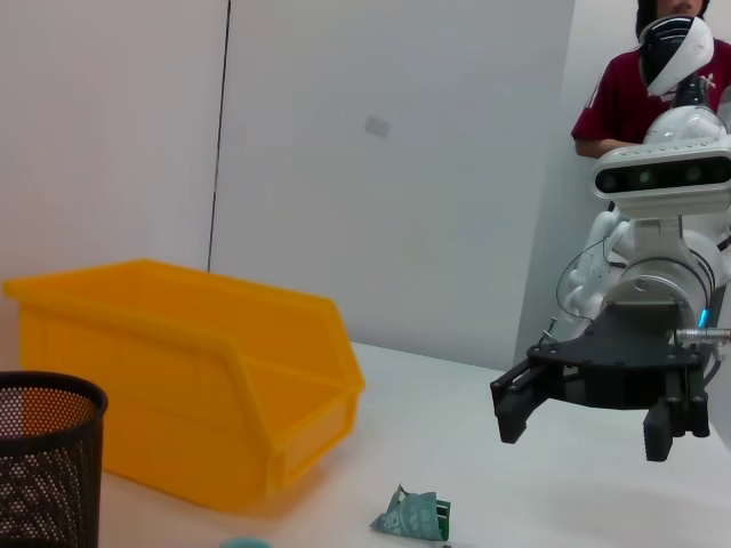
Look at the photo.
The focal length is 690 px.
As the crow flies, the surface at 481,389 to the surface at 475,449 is 0.150 metres.
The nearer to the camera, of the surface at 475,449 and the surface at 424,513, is the surface at 424,513.
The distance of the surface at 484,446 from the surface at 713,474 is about 0.194 metres.
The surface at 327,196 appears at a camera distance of 0.846 metres.
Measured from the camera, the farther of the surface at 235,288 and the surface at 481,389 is the surface at 481,389.
